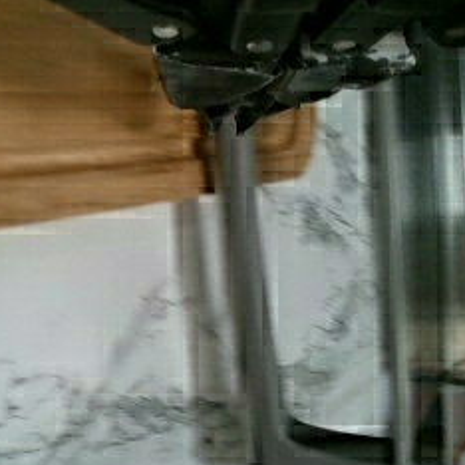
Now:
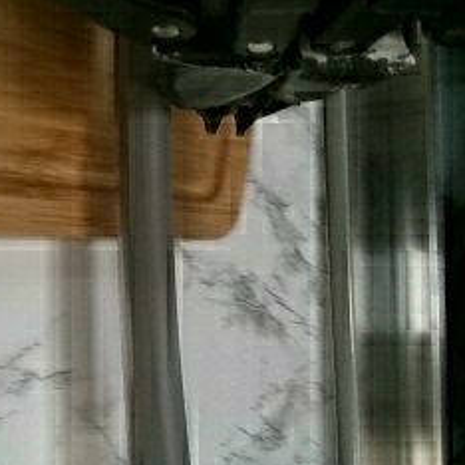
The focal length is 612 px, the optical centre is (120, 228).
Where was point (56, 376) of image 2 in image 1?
[184, 301]
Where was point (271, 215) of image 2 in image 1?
[328, 146]
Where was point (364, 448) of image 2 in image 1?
[410, 331]
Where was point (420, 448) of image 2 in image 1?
[458, 322]
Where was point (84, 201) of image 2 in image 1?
[199, 168]
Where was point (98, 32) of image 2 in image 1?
hidden
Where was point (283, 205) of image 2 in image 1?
[337, 136]
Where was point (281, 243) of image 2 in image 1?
[338, 169]
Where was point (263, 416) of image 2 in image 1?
[331, 313]
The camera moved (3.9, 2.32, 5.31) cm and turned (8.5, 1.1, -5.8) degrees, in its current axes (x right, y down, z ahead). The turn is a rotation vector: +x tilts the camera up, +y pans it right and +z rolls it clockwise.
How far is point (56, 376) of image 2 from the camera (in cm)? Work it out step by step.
Same point in image 1: (184, 301)
Lens distortion: small
Corrected for the turn = (184, 301) rotated by (-8.5, -1.1, 5.8) degrees = (161, 401)
Parallax in x = 161 - 56 = 105 px
Pixels from centre = 161 - 120 = 41 px
Depth = (focal length * move right - pixels from centre * move ahead) / parallax = (612 * 3.9 - 41 * 5.31) / 105 = (2386.8 - 217.71) / 105 = 2169.09 / 105 = 20.7 cm
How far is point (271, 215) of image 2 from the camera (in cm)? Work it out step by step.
Same point in image 1: (328, 146)
Lens distortion: small
Corrected for the turn = (328, 146) rotated by (-8.5, -1.1, 5.8) degrees = (316, 258)
Parallax in x = 316 - 271 = 45 px
Pixels from centre = 316 - 120 = 196 px
Depth = (focal length * move right - pixels from centre * move ahead) / parallax = (612 * 3.9 - 196 * 5.31) / 45 = (2386.8 - 1040.76) / 45 = 1346.04 / 45 = 29.9 cm
